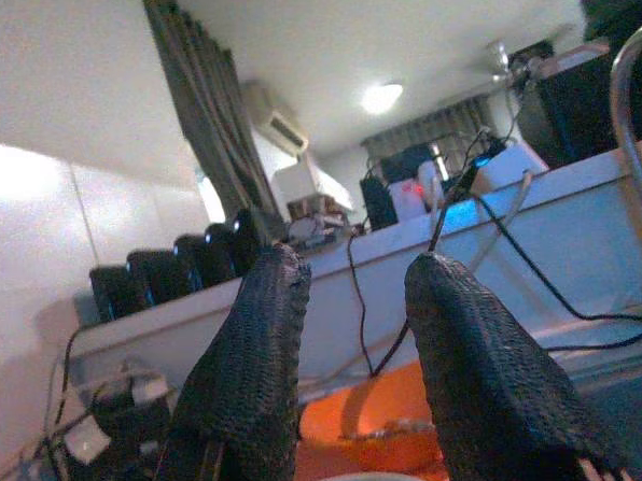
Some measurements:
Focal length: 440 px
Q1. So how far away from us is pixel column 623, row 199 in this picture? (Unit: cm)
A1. 53.5 cm, roughly.

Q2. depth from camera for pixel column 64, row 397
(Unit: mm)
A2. Roughly 672 mm.

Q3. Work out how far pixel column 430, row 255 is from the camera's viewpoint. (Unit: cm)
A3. The depth is 9.4 cm.

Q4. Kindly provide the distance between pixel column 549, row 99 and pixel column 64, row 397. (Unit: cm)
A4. I get 89.5 cm.

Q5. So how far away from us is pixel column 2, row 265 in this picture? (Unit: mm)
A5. Somewhere near 697 mm.

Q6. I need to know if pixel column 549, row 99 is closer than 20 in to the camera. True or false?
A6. false

